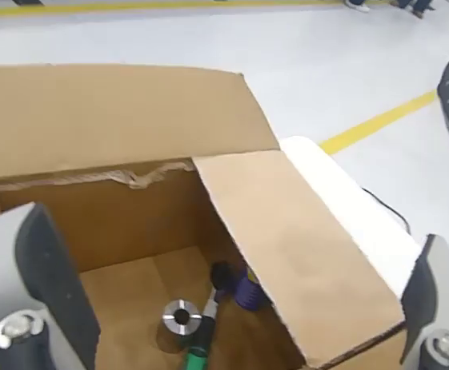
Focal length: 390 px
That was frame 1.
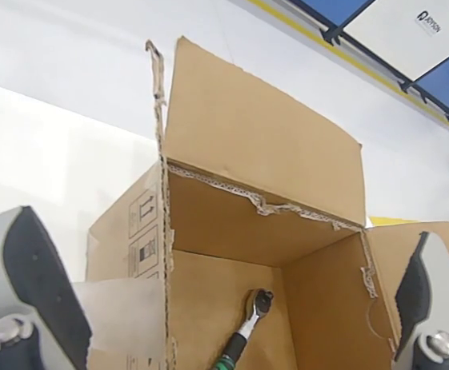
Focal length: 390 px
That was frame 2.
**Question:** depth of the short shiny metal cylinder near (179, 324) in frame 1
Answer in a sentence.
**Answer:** I'd say 1.3 ft.

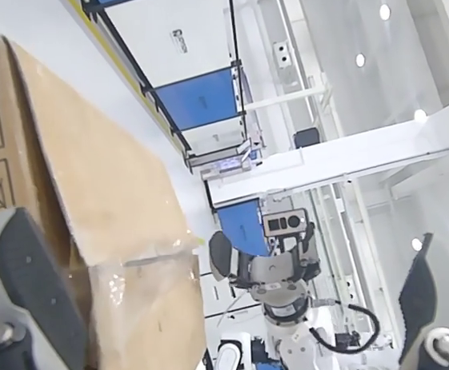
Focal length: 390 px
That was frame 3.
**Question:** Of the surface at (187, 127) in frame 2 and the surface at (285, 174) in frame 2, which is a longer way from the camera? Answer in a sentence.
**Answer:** The surface at (285, 174) in frame 2 is further away.

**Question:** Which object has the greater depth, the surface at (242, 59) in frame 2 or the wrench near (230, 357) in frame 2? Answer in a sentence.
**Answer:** It's the surface at (242, 59) in frame 2.

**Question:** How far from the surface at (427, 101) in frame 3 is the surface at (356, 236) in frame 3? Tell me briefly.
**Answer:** ~10.1 ft

